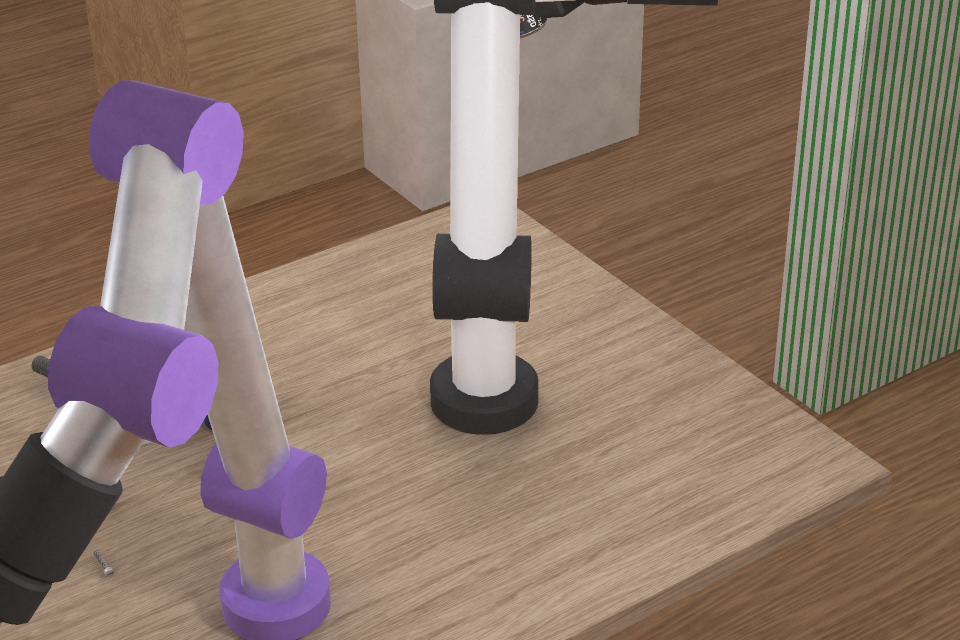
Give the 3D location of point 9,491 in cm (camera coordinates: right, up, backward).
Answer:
(-31.3, -11.4, -118.6)

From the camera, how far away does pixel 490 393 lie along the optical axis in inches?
74.57

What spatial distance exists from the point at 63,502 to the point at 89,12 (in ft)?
8.834

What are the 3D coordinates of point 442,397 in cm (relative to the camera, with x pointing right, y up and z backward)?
(-4.0, -8.3, -189.7)

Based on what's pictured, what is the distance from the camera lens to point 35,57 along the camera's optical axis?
417.6 centimetres

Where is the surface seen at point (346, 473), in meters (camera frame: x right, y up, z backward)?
(-0.138, -0.159, -1.846)

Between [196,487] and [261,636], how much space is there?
24.8cm

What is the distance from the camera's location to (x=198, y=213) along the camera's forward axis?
1286 millimetres

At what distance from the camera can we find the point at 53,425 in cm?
119.3

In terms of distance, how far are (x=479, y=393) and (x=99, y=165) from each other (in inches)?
26.36

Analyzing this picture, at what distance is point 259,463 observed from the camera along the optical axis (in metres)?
1.534

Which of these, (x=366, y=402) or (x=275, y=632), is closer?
(x=275, y=632)

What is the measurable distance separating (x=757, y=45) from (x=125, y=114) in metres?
3.070

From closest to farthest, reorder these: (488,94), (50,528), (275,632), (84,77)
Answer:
(50,528) → (275,632) → (488,94) → (84,77)

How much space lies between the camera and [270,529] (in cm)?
156.7

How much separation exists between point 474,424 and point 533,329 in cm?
21.3

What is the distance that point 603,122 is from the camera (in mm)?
3739

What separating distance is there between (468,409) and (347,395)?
15.6 cm

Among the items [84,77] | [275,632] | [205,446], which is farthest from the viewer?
[84,77]

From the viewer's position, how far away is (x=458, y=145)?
1788mm

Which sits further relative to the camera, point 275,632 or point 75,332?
point 275,632

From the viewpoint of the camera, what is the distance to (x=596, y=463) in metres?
1.855

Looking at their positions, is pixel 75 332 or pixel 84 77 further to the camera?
pixel 84 77
